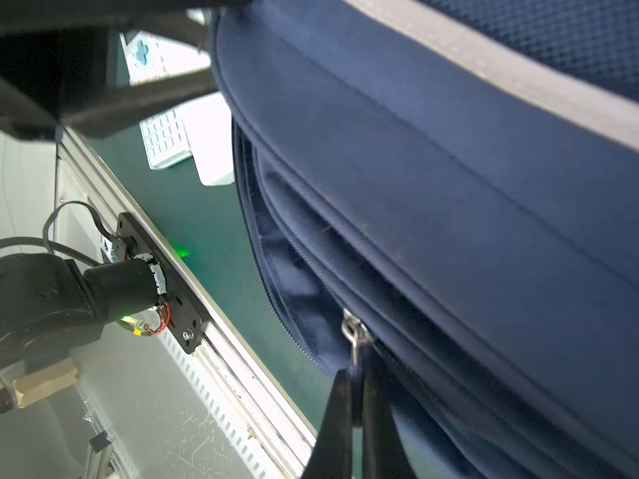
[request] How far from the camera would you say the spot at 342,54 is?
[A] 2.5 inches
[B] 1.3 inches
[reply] A
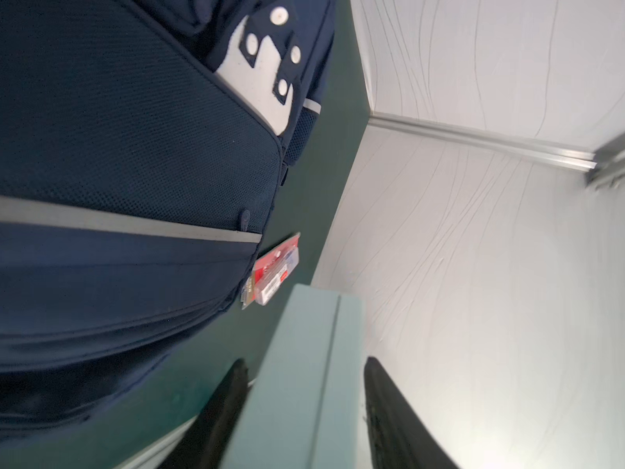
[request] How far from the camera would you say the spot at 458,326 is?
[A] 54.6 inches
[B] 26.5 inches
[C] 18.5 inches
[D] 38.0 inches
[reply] B
